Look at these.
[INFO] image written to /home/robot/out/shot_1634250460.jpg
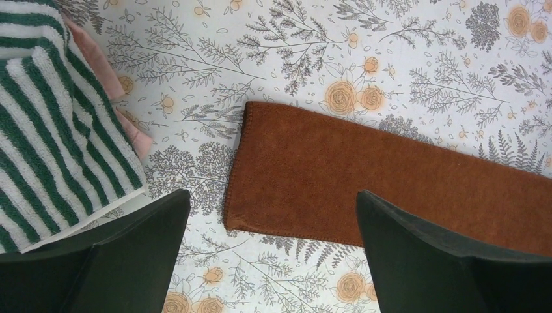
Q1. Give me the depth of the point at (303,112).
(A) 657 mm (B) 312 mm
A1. B

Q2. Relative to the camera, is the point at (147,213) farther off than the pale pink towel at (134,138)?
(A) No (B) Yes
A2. A

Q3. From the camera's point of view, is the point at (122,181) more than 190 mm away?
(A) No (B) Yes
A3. B

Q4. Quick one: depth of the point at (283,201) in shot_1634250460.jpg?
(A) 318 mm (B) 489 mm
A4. A

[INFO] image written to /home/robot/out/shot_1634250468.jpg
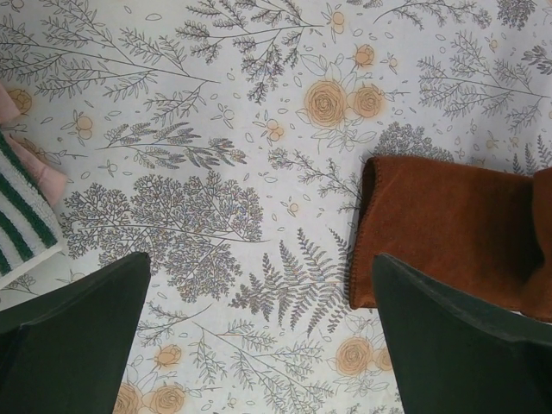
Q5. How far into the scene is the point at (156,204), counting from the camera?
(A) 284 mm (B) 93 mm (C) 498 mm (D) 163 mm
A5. A

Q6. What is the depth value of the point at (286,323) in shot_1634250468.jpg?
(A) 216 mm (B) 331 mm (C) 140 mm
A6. B

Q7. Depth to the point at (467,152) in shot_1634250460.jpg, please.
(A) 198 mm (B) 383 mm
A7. B

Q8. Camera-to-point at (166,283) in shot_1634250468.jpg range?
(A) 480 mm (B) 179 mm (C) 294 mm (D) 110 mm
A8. C

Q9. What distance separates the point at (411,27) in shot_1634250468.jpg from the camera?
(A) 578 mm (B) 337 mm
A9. B

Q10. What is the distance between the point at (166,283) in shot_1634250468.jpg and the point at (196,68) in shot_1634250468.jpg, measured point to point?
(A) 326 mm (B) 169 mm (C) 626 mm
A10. B

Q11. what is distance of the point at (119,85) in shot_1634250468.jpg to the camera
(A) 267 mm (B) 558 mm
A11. A

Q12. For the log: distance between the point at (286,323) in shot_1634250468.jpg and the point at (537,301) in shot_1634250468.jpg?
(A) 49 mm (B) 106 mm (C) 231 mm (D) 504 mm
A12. C

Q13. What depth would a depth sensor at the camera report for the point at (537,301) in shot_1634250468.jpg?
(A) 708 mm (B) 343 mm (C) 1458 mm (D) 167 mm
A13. B

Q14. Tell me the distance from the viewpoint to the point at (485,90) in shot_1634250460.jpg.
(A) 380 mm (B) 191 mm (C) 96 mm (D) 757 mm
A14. A

